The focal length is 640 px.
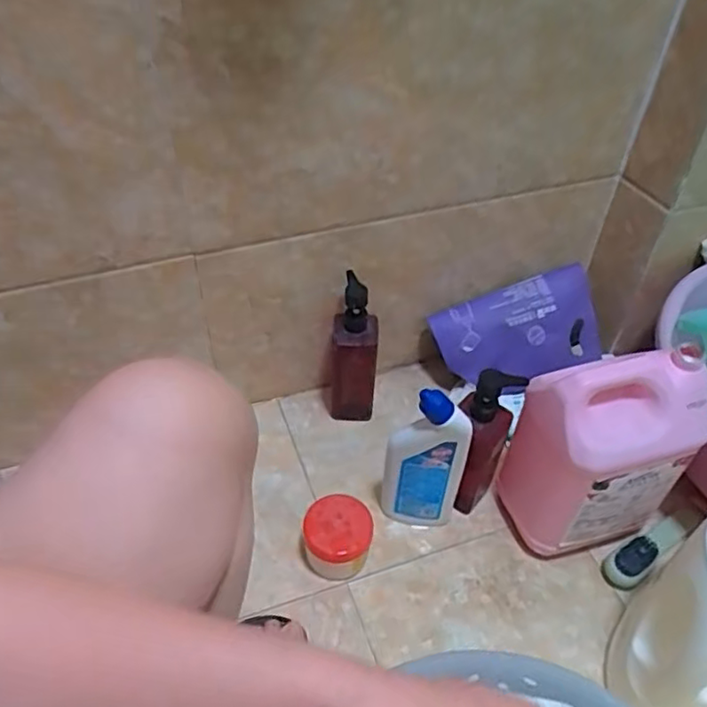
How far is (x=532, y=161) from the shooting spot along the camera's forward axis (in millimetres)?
679

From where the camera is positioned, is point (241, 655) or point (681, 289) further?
point (681, 289)

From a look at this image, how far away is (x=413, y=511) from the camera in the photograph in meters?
0.71

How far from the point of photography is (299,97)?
19.90 inches

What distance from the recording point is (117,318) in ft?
2.01

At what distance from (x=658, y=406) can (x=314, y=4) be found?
447mm

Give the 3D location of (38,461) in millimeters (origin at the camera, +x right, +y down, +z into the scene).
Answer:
(-161, 55, 327)

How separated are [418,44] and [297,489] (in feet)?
1.57

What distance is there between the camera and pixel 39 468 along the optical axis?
1.061 ft

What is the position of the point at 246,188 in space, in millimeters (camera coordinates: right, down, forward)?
(-92, -142, 553)

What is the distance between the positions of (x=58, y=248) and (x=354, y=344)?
0.31 m

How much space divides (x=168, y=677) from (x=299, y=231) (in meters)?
0.43

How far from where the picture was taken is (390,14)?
1.664 ft

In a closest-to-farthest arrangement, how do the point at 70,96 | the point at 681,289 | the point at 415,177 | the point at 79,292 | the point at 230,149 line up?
the point at 70,96
the point at 230,149
the point at 79,292
the point at 415,177
the point at 681,289

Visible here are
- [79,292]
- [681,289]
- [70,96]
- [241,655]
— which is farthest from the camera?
[681,289]

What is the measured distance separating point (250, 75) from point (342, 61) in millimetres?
86

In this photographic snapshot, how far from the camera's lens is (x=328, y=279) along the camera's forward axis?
0.69m

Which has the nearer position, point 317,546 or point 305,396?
point 317,546

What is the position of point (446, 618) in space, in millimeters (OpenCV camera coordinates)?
(96, 275, 666)

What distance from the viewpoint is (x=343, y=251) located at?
2.203 feet

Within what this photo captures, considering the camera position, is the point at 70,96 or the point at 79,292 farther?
the point at 79,292

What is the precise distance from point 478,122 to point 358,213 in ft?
0.47

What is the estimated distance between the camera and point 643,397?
592 millimetres
